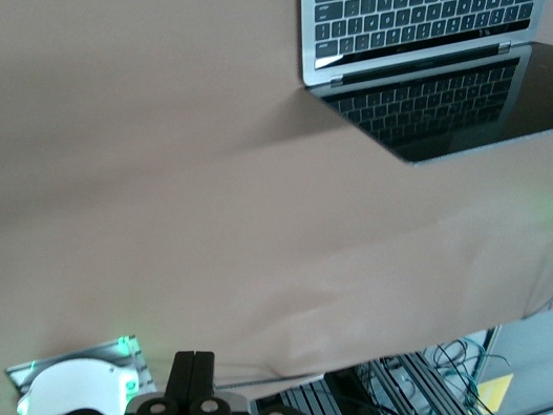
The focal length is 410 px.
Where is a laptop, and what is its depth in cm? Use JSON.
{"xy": [417, 50], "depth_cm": 46.9}
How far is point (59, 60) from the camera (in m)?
0.395
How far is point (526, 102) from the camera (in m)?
0.359
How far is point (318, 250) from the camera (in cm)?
61.2
